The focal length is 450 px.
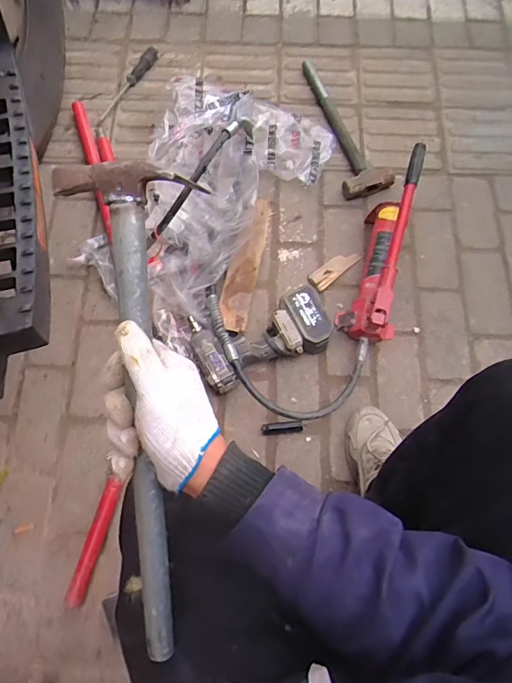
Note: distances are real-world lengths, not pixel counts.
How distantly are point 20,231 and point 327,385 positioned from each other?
60.7 centimetres

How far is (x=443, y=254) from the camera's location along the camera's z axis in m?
1.00

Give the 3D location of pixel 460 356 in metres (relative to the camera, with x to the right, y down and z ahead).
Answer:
(0.410, 0.030, 0.891)

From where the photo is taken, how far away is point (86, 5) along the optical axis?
3.994 ft

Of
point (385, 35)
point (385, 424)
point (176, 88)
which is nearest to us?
point (385, 424)

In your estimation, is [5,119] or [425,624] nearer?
[425,624]

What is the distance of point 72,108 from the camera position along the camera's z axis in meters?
1.07

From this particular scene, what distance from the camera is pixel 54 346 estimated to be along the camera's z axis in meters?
0.91

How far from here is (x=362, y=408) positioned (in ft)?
2.78

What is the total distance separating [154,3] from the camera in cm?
122.4

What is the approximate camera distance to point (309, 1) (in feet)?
3.98

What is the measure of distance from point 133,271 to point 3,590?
714 millimetres

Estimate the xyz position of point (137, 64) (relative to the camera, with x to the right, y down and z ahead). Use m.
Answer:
(-0.302, -0.702, 1.130)

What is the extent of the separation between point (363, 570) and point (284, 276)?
2.249ft

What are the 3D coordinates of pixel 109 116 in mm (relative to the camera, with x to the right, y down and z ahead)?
(-360, -552, 1096)

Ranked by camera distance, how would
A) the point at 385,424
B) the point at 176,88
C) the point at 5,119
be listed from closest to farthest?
the point at 5,119
the point at 385,424
the point at 176,88

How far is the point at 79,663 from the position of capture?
73.6cm

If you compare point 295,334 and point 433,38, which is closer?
point 295,334

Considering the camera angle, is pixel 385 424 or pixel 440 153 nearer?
pixel 385 424

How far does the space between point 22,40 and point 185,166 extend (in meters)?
0.40

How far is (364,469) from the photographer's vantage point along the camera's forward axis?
2.525 ft

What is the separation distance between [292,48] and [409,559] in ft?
4.05

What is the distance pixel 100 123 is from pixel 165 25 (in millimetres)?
363
